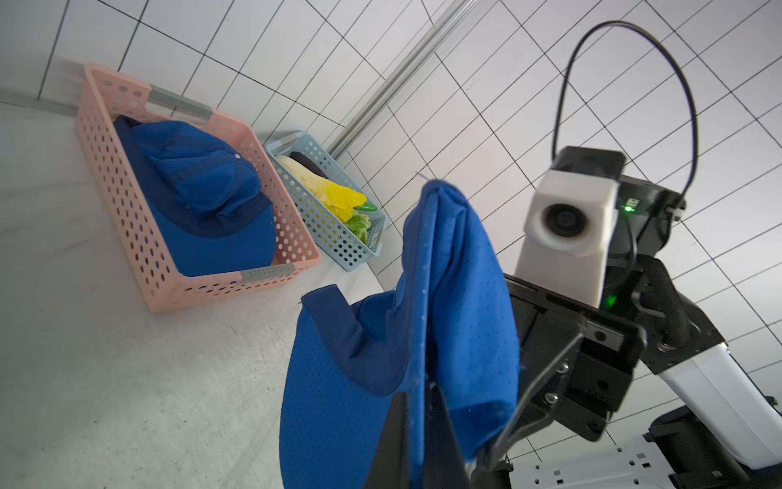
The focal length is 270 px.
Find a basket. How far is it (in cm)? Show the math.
Pixel: (115, 95)
Edges: (108, 207), (259, 143)
Size in pixels = sqrt((259 - 108)^2 + (207 - 143)^2) = 164 px
True size ≈ 22.6 cm
Depth = focal length * true size / size in pixels = 270 * 22.6 / 164 = 37.2 cm
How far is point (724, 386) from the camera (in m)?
0.229
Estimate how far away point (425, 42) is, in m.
0.659
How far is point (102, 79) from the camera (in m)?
0.328
